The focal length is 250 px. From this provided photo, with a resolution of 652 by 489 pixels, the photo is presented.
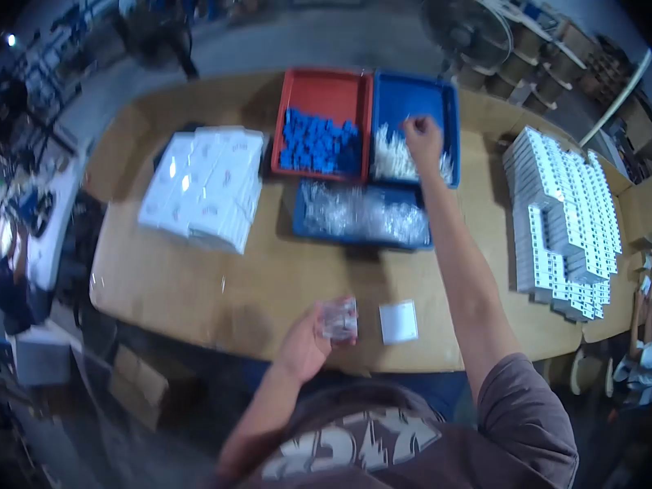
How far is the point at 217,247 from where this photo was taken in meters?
0.62

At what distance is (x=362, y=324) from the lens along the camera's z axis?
56.1 centimetres

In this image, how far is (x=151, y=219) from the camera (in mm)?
505

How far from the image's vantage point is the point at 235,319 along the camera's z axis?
573 mm

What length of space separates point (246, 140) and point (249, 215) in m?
0.19

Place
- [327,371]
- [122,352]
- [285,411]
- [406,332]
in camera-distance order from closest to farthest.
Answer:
1. [285,411]
2. [406,332]
3. [327,371]
4. [122,352]

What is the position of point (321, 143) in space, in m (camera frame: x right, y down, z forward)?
(-0.010, -0.258, 0.606)

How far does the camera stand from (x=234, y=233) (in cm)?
54.1

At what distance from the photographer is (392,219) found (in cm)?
59.9

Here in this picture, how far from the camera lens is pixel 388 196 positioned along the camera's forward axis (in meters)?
0.63

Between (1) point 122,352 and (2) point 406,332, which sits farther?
(1) point 122,352

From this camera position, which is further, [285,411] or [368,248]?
[368,248]

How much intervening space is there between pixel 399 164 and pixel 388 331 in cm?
40.7

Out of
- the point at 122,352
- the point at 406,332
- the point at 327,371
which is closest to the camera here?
the point at 406,332

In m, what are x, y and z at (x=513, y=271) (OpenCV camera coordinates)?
(0.547, 0.075, 0.580)

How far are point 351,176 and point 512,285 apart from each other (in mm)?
554

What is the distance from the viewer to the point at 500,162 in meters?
0.67

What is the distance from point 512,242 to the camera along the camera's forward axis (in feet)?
1.98

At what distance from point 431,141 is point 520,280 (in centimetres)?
47.8

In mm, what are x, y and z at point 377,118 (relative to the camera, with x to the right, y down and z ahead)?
(138, -333, 597)

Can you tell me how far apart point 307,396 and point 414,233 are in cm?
45.3

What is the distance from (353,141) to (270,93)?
37.3 centimetres

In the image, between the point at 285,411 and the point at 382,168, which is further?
the point at 382,168
